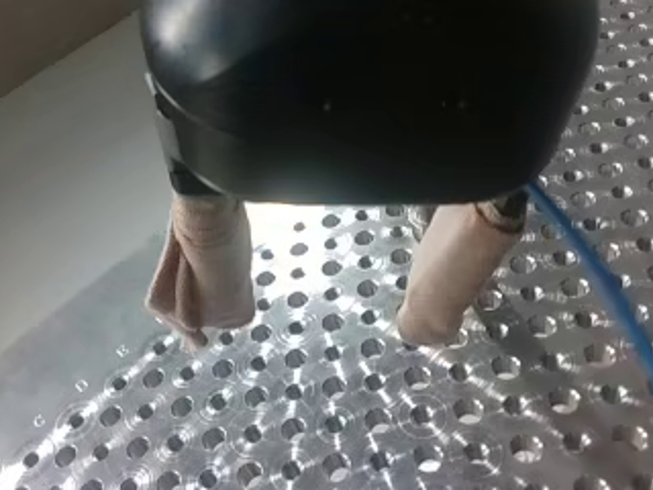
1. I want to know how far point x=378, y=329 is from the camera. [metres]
0.227
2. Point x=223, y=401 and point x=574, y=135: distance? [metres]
0.185
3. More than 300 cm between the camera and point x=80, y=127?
No
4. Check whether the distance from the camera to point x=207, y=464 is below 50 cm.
Yes
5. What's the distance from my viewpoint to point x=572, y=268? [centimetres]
22.5
